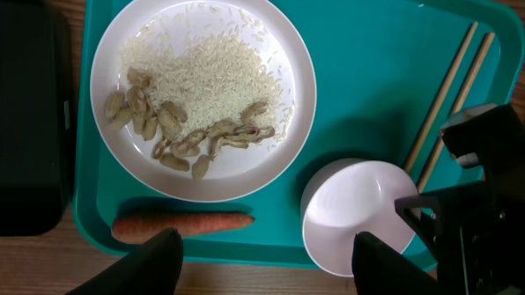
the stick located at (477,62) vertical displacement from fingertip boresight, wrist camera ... 1.6 centimetres up
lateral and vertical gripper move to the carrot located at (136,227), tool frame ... 11.8 centimetres left, 10.8 centimetres down
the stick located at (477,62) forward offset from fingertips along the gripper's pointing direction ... 23.4 centimetres
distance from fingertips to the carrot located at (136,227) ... 20.2 centimetres
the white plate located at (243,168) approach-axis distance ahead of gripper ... 16.6 centimetres
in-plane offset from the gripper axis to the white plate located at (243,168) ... 2.4 centimetres left, 7.3 centimetres down
